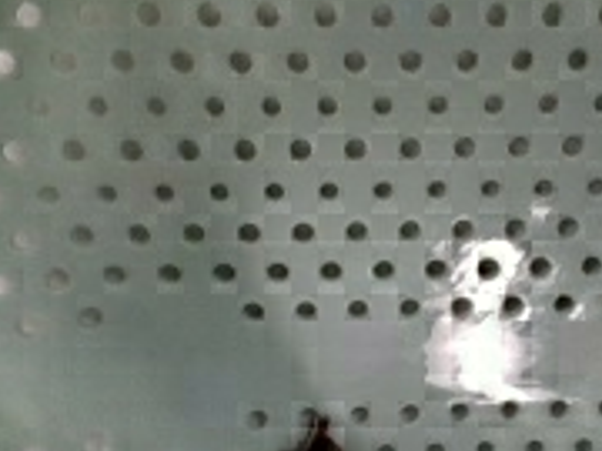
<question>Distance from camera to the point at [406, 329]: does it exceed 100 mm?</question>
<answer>Yes.</answer>
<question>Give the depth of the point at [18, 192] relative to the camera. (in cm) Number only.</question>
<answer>18.2</answer>
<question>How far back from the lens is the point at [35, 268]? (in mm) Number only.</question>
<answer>183</answer>
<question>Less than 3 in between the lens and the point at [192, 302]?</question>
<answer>No.</answer>
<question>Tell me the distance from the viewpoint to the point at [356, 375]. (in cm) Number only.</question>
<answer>18.1</answer>
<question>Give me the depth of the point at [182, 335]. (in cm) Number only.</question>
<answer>18.2</answer>
